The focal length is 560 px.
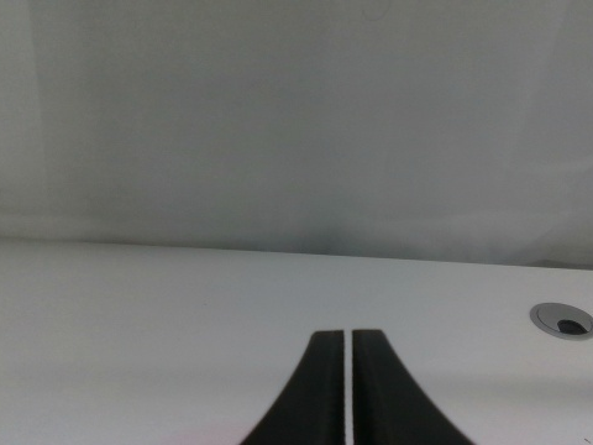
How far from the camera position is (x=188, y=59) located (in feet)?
1.76

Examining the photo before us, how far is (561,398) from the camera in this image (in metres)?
0.40

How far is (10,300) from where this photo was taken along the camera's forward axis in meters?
0.50

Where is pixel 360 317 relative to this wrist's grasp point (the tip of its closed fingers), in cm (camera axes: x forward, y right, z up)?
(36.5, 4.2, -5.1)

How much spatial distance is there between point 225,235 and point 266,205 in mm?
57

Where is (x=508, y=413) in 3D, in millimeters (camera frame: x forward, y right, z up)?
(381, 147, -132)

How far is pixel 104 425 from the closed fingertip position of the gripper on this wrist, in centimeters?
29.8

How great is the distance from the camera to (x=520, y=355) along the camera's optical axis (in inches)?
17.34

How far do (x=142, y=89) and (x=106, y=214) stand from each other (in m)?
0.14

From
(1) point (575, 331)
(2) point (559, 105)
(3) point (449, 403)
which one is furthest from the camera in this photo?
(2) point (559, 105)

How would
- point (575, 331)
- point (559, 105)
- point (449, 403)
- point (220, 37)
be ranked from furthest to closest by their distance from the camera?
point (559, 105) → point (220, 37) → point (575, 331) → point (449, 403)

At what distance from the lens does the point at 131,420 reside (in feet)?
1.21

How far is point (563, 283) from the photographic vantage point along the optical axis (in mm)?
552

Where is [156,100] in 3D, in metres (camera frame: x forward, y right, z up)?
(0.555, -0.136, 0.119)

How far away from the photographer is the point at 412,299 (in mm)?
514

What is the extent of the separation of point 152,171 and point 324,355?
20.29 inches

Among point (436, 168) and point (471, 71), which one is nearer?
point (471, 71)

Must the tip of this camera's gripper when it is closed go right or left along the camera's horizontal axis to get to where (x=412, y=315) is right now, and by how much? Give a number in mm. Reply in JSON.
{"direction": "right", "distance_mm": 88}

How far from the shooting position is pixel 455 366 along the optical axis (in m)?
0.43

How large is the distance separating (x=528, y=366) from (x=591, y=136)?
0.28m

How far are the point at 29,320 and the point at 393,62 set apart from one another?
1.292ft

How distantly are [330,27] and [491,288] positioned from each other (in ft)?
0.96

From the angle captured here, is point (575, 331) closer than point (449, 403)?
No

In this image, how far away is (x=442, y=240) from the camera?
0.62m

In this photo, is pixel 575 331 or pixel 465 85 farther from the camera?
pixel 465 85

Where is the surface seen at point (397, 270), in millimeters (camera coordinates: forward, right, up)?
(566, 103, -49)

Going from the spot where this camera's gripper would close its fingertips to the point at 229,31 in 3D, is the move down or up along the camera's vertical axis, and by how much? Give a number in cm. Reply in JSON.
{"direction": "up", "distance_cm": 20.8}
